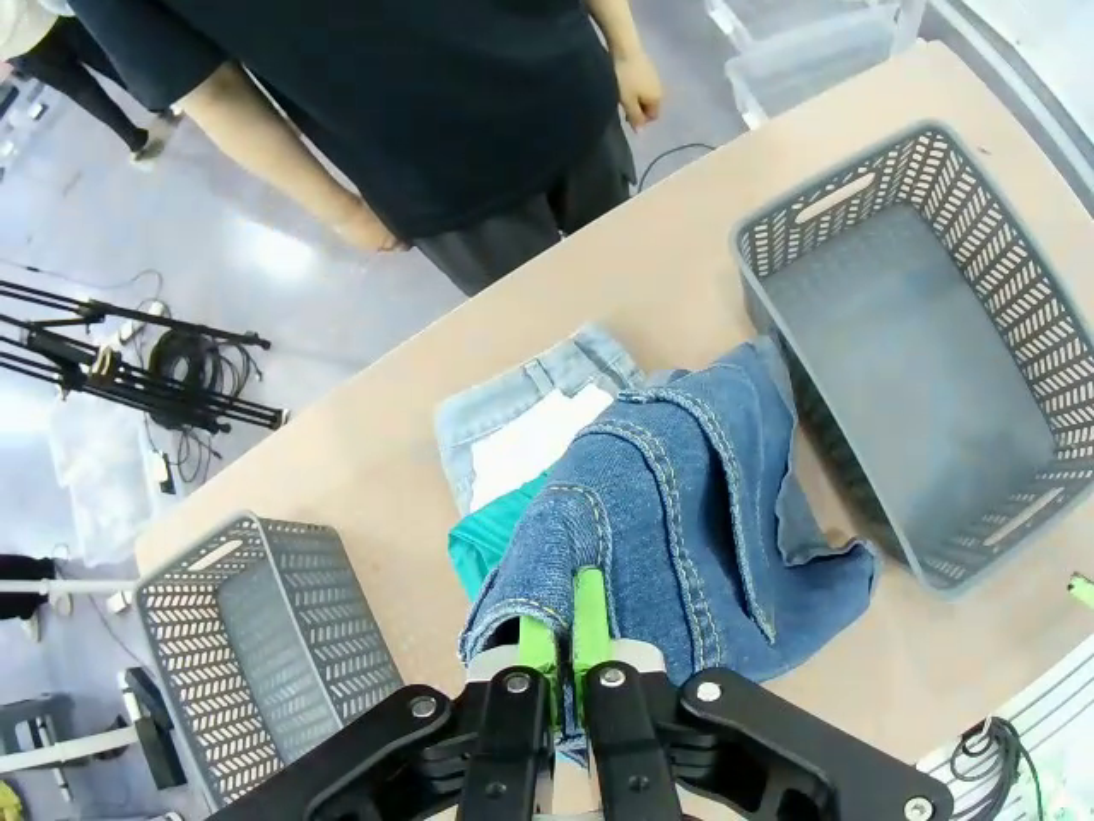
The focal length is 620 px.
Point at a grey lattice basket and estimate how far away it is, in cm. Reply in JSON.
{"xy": [270, 657], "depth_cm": 60.9}
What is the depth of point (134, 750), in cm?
175.6
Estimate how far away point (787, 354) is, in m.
0.433
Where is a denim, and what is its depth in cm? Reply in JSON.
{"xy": [590, 358], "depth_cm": 53.2}
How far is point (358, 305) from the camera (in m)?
1.740
